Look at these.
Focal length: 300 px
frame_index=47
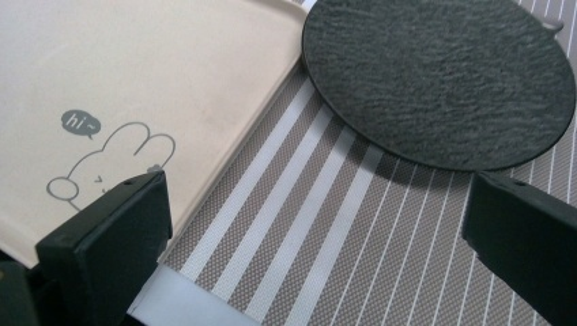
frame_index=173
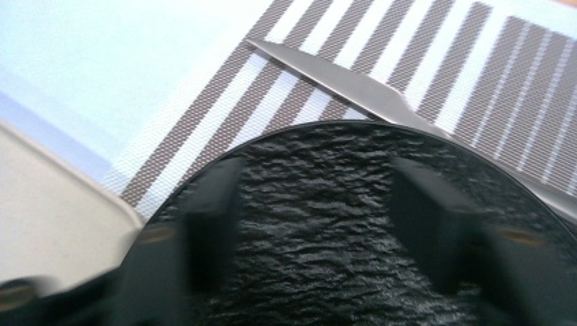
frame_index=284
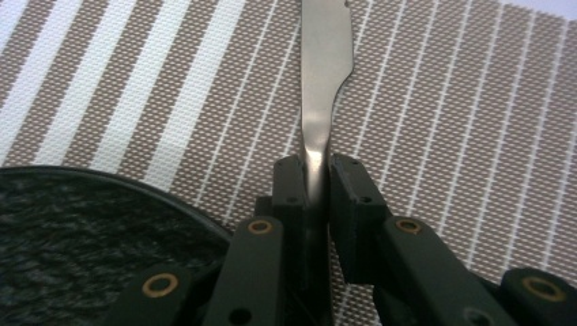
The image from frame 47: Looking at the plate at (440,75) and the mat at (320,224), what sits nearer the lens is the mat.
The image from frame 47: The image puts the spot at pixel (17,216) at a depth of 18.4 centimetres.
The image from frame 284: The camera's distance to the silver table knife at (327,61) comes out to 9.8 centimetres.
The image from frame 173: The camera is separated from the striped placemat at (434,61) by 17.8 centimetres.
